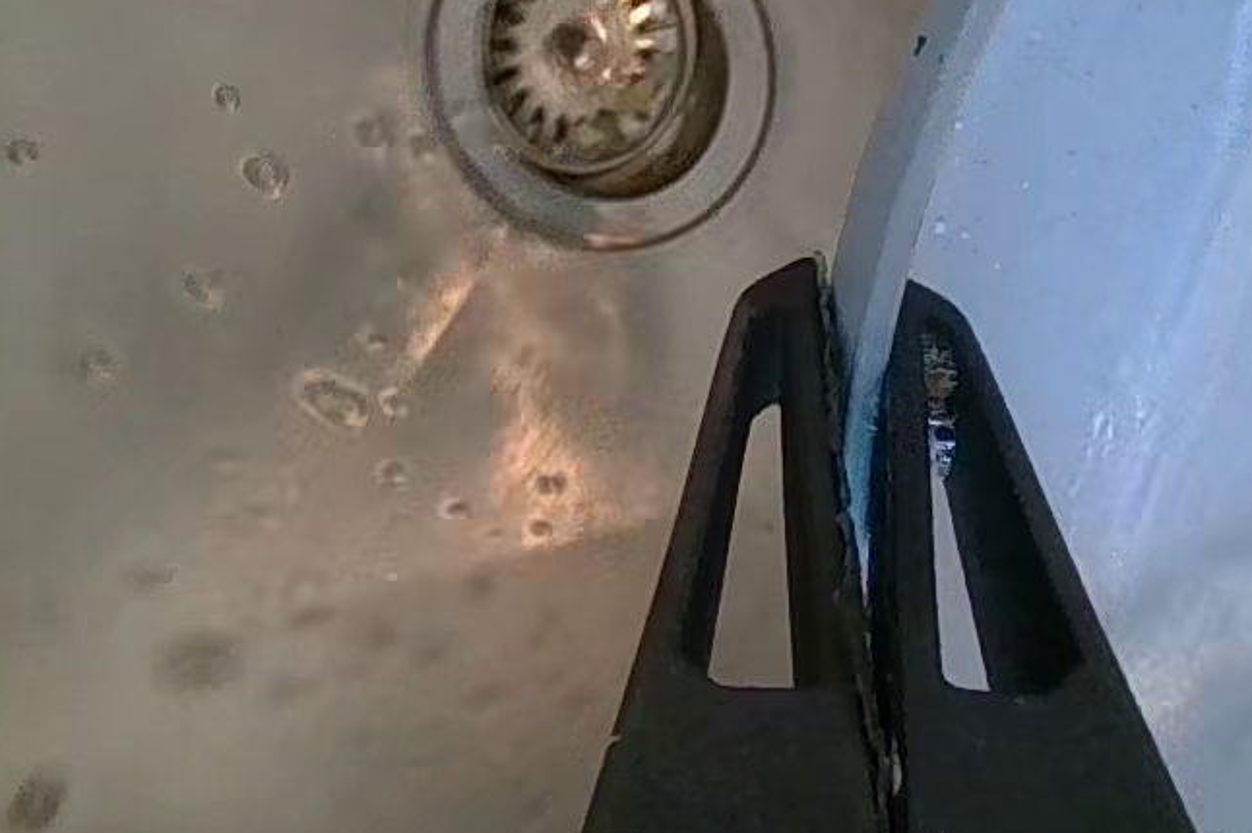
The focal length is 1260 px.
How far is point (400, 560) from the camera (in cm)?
37.9
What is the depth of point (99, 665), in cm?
35.0
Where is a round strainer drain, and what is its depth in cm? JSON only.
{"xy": [599, 26], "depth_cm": 37.9}
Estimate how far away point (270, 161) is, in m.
0.344
